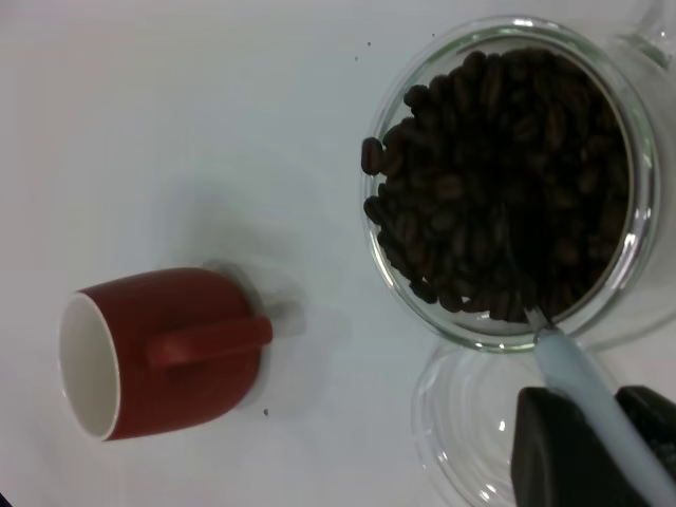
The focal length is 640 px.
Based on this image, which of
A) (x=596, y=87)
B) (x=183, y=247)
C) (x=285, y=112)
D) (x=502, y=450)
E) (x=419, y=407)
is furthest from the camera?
(x=183, y=247)

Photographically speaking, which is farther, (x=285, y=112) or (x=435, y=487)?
(x=285, y=112)

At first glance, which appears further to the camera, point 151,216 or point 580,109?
point 151,216

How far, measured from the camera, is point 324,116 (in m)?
0.328

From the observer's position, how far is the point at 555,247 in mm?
172

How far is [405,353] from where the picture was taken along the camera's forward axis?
0.998 ft

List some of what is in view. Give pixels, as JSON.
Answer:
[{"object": "blue spoon", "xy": [592, 395]}]

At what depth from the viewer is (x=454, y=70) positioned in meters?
0.190

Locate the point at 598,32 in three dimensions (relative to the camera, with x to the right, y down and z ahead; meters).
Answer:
(0.093, -0.080, 0.227)

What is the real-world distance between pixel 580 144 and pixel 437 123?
0.148ft

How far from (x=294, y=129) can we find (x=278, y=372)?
139 millimetres

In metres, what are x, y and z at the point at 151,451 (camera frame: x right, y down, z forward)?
(-0.139, 0.148, 0.498)

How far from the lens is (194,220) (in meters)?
0.423

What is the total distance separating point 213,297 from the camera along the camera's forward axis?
36.5cm

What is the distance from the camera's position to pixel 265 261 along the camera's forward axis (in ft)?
1.226

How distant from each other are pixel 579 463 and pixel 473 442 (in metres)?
0.194

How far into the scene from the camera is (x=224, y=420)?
420mm

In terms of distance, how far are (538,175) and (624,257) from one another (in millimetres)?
32
